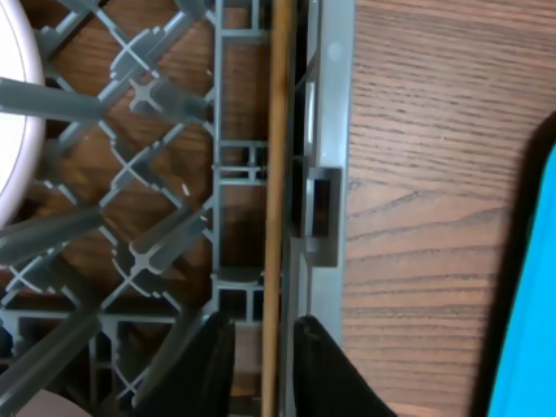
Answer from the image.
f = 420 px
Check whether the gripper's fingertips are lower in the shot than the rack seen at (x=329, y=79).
Yep.

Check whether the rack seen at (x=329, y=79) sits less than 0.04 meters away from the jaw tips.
Nope.

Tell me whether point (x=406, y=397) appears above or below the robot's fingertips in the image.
Below.

